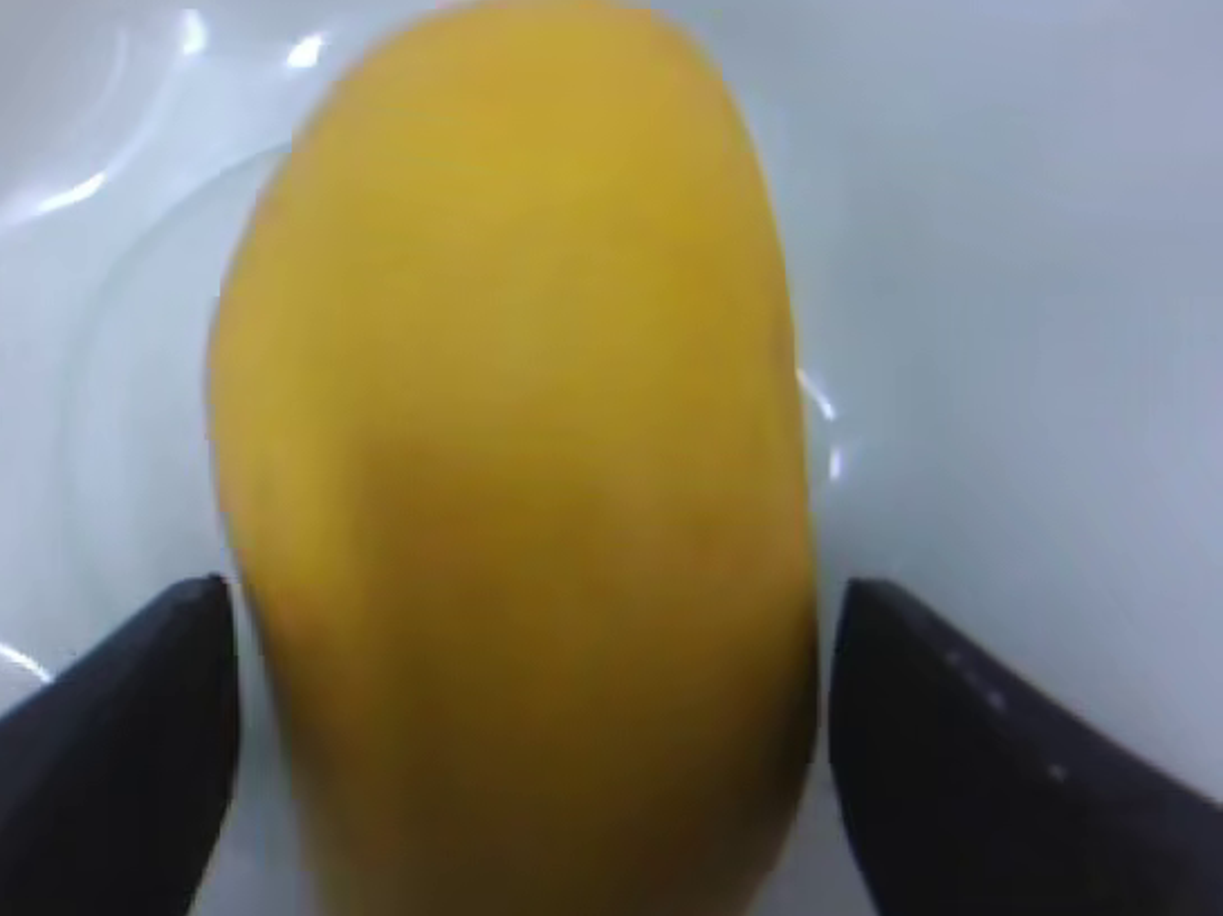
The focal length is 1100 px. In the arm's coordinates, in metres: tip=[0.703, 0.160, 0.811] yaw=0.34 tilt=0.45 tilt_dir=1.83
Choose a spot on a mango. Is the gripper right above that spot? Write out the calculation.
Mango: pixel (508, 425)
Where the gripper would land: (532, 690)
Error right in the image ≈ -0.004 m
Error up in the image ≈ 0.028 m
Image right, in the arm's axes = (cos(yaw), sin(yaw)) = (cos(0.34), sin(0.34)) = (0.943, 0.333)
Image up, in the arm's axes = (-sin(yaw), cos(yaw)) = (-0.333, 0.943)
Move = error right * image right + error up * image up = -0.004 * (0.943, 0.333) + 0.028 * (-0.333, 0.943) = (-0.013, 0.025) m
Target = tip + move = (0.703, 0.160) + (-0.013, 0.025) = (0.690, 0.185) m
Length of the move = sqrt((-0.013)^2 + 0.025^2) = 0.028 m
Lined up (within 0.02 m)? 0.028 >= 0.02, so no
